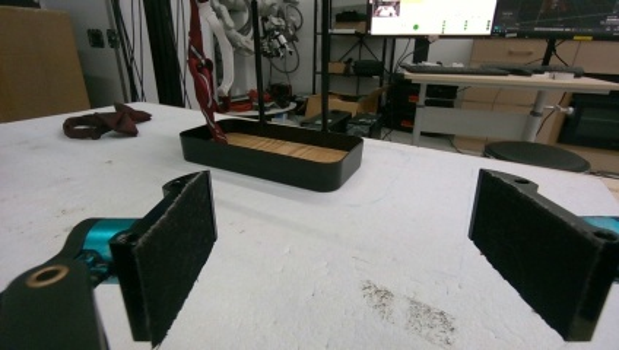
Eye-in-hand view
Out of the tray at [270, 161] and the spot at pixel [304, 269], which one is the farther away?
tray at [270, 161]

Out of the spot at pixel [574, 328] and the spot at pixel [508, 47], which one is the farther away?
spot at pixel [508, 47]

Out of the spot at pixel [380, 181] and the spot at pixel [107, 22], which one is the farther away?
spot at pixel [107, 22]

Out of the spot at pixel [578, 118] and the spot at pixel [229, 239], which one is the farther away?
spot at pixel [578, 118]

